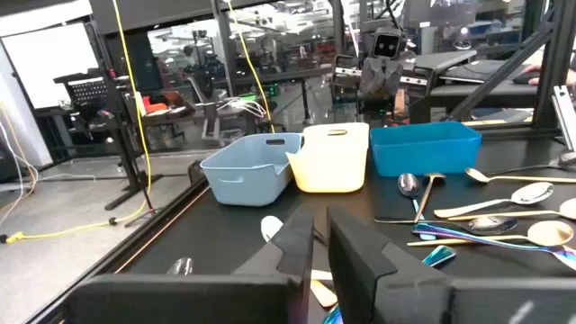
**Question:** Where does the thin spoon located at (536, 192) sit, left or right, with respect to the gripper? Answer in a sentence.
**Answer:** From the hand's current position, the thin spoon located at (536, 192) is to the right.

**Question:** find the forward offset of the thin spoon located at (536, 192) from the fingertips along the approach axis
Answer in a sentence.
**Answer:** In the gripper's forward direction, the gap from the tips to the thin spoon located at (536, 192) measures 10.8 in.

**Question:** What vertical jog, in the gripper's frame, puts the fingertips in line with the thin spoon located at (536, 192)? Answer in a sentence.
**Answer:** For the arm to point straight at the thin spoon located at (536, 192), its up/down shift in the tool frame is 4.7 in down.

